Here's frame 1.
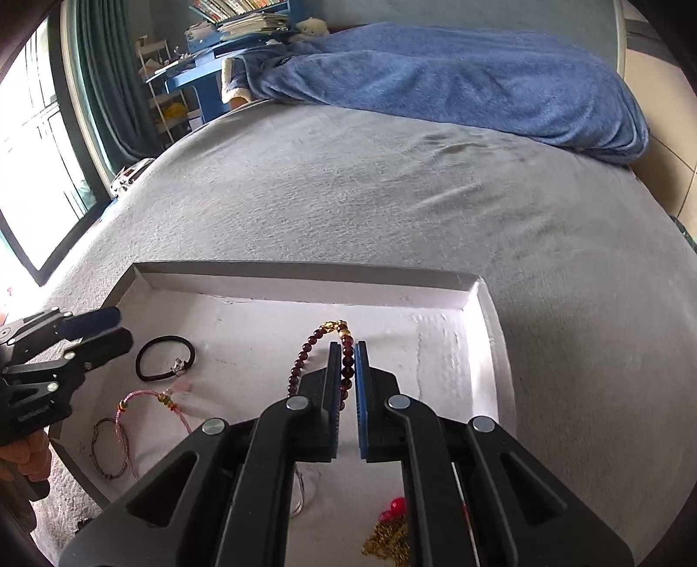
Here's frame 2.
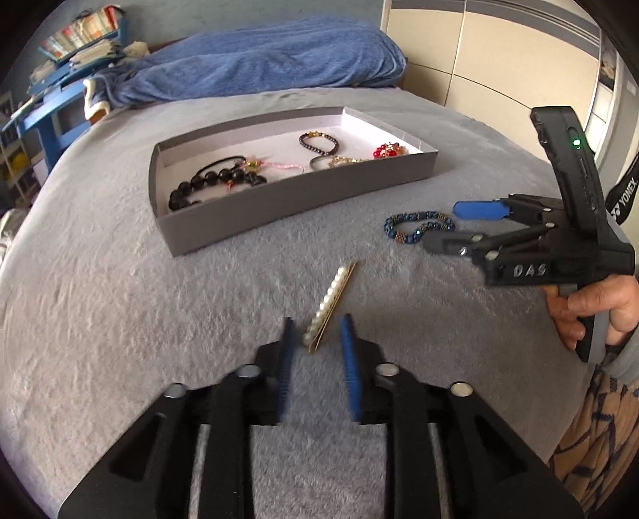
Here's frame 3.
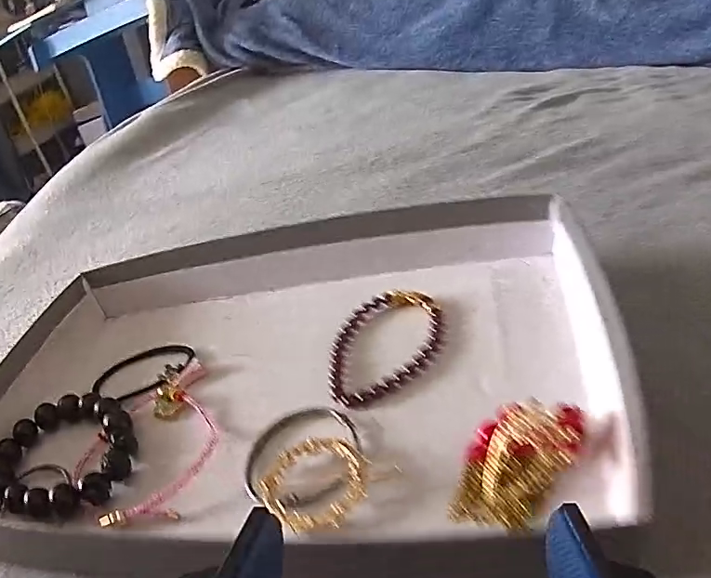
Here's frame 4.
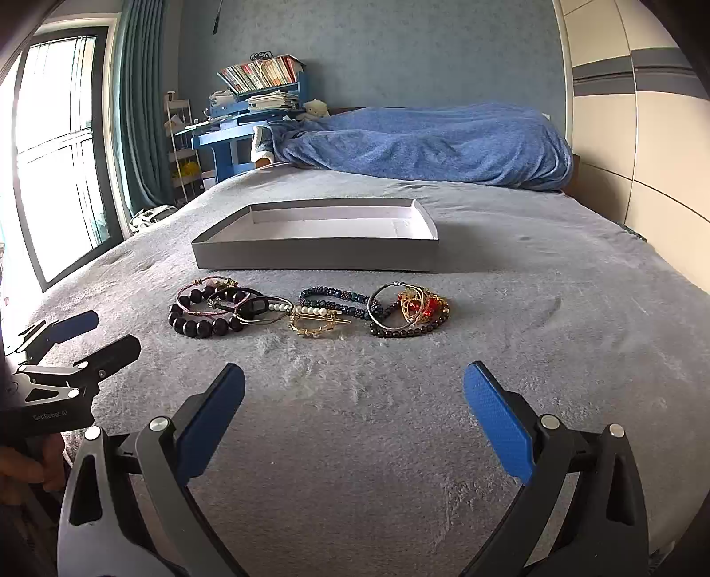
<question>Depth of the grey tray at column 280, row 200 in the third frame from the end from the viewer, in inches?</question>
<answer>6.8 in.</answer>
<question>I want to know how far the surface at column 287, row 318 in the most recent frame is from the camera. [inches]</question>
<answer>8.8 in.</answer>
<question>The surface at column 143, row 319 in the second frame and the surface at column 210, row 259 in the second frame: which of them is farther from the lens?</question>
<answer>The surface at column 210, row 259 in the second frame.</answer>
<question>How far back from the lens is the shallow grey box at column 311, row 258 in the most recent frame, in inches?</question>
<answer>11.3 in.</answer>
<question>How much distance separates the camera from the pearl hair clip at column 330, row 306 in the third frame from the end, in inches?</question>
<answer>5.4 in.</answer>
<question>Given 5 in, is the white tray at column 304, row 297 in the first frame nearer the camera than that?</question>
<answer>No.</answer>
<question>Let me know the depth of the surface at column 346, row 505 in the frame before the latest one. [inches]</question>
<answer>7.3 in.</answer>
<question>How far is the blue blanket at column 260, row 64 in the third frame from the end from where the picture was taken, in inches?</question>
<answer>27.2 in.</answer>
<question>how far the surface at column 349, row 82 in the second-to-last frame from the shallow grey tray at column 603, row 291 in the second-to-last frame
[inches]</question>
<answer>28.4 in.</answer>
